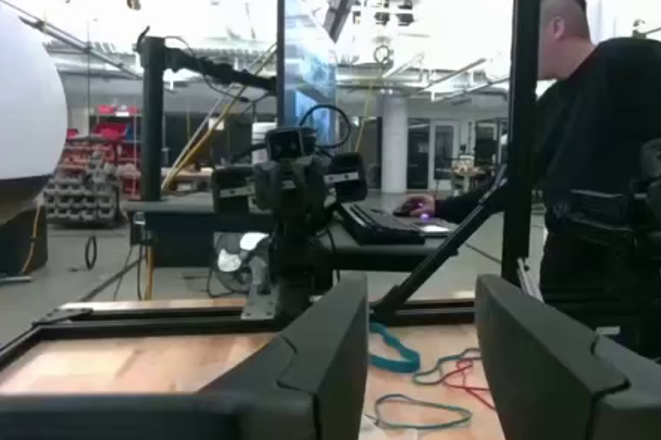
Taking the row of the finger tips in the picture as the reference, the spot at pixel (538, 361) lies below it.
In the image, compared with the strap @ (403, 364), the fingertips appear higher.
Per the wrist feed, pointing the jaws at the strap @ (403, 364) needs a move down.
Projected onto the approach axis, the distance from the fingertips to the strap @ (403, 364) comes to 304 mm.
